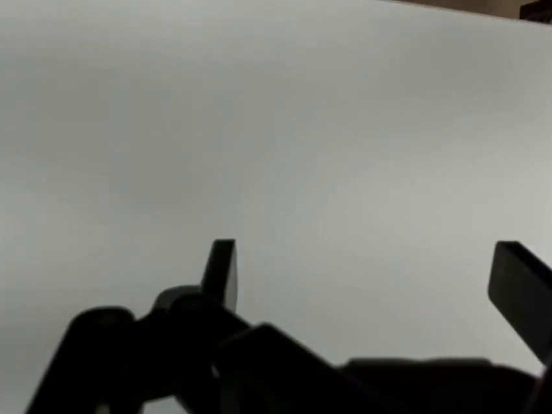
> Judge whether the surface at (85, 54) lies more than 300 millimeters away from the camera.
Yes
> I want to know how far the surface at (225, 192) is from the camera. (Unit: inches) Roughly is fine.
17 inches
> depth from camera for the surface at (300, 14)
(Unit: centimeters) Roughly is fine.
39 centimeters
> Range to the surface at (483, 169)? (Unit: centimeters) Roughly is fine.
46 centimeters
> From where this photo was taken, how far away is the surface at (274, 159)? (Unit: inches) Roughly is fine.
17 inches
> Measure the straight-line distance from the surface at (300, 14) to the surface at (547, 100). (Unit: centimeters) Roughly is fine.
25 centimeters
